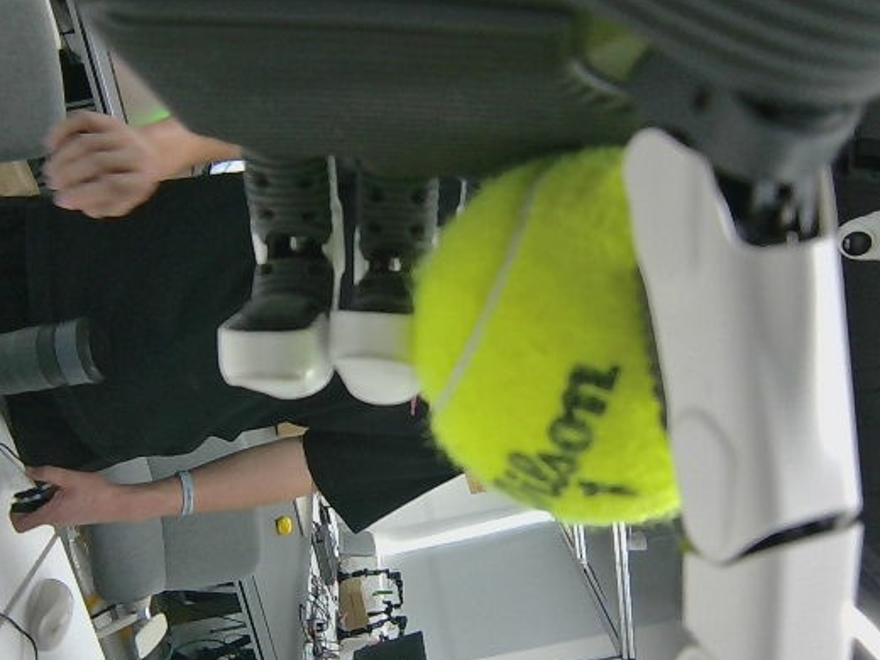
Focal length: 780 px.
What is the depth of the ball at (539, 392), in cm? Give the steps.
Physical span: about 4.5 cm
Endpoints: (504, 175), (560, 518)
Span in the image = sqrt((560 - 504)^2 + (518 - 175)^2) = 348 px
Depth = focal length * physical span / span in the image = 780 * 4.5 / 348 = 10.1 cm
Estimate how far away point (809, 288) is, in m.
0.066
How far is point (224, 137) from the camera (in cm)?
9.7
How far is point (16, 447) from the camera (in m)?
1.016
